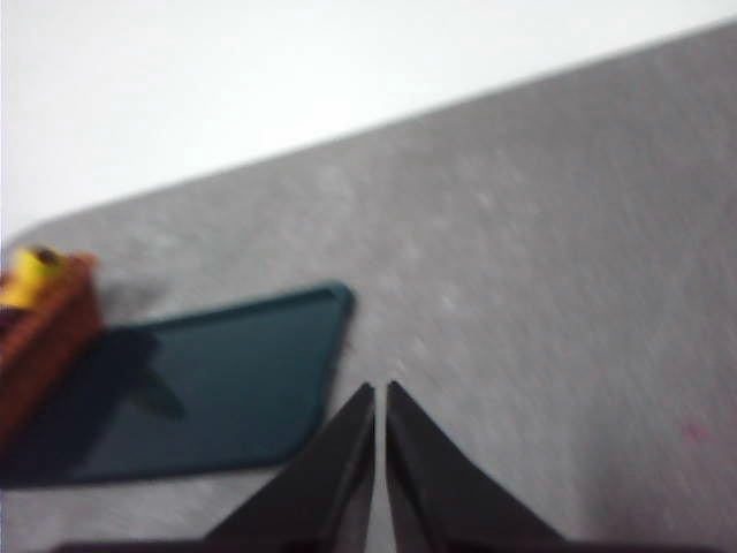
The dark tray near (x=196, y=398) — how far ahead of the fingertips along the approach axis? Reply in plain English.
Along the gripper's pointing direction, the dark tray near (x=196, y=398) lies ahead of the fingertips by 20.5 cm.
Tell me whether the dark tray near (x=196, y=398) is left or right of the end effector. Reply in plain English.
Relative to the gripper, the dark tray near (x=196, y=398) is on the left.
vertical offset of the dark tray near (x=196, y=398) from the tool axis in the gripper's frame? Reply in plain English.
For the arm to point straight at the dark tray near (x=196, y=398), its up/down shift in the gripper's own frame is 14.0 cm down.
